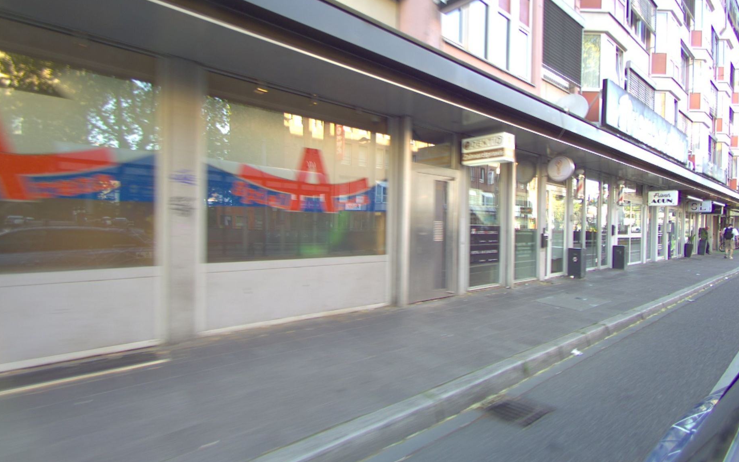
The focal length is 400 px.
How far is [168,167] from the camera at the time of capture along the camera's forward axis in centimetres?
417

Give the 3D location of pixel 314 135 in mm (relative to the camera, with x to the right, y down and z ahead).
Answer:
(-749, -1241, 5390)

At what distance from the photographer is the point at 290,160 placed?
519 cm

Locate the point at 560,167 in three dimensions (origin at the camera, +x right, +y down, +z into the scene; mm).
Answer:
(4486, -1444, 9377)

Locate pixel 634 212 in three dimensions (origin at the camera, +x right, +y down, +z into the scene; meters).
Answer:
(10.29, -0.70, 15.60)

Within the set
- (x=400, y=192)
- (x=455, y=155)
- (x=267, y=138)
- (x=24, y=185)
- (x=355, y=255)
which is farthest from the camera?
(x=455, y=155)

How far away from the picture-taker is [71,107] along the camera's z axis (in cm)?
364

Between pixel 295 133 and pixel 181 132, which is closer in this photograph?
pixel 181 132

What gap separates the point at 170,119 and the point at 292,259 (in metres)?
2.11

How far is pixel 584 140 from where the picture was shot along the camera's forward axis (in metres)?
8.89

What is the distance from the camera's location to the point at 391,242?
6390 millimetres

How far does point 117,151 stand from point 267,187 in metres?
1.65

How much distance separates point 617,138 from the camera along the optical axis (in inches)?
385

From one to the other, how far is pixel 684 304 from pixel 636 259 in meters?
7.68

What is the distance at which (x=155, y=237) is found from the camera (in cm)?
413

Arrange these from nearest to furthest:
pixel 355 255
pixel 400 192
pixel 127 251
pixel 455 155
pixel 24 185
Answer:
1. pixel 24 185
2. pixel 127 251
3. pixel 355 255
4. pixel 400 192
5. pixel 455 155

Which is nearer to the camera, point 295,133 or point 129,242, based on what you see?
point 129,242

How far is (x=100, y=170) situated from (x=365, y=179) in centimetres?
377

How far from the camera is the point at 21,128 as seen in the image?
3.41m

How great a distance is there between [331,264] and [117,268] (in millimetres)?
2607

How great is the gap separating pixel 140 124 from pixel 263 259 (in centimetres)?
195

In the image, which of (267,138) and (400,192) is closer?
(267,138)

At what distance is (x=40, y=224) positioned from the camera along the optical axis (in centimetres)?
355
